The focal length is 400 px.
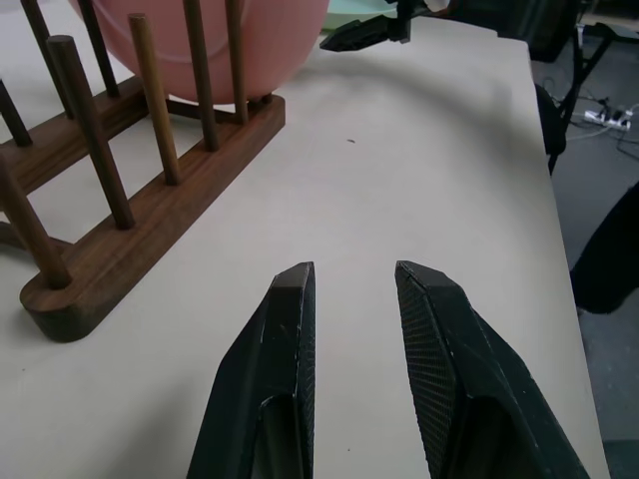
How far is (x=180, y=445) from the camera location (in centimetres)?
12.6

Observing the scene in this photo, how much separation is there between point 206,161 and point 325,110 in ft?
0.456

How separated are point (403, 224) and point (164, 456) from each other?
158 millimetres

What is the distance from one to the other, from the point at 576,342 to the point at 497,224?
8.0 cm

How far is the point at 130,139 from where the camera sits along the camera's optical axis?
26.8 centimetres

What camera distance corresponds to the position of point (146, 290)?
0.172 metres

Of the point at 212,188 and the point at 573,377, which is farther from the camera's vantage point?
the point at 212,188

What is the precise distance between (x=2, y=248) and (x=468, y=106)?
35.3cm

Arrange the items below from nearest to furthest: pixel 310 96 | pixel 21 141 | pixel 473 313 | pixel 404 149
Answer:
pixel 473 313 → pixel 21 141 → pixel 404 149 → pixel 310 96

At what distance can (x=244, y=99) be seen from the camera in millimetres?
241

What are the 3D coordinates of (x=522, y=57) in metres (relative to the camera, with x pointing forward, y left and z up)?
(0.477, -0.249, 0.227)

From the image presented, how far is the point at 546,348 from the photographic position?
0.550ft

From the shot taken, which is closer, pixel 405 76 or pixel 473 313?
pixel 473 313

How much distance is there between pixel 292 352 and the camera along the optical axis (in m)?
0.066

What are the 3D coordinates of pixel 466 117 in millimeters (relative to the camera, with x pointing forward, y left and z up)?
(334, -125, 106)

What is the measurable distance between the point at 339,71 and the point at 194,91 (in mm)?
175

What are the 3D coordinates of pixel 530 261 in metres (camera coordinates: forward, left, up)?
(0.207, -0.112, -0.011)

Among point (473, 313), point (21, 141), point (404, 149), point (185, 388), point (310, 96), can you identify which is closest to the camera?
point (473, 313)

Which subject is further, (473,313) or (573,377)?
(573,377)

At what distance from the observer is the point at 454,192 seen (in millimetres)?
248

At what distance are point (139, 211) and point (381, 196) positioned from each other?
135 mm

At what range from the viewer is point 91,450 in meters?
0.123

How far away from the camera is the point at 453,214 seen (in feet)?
0.757
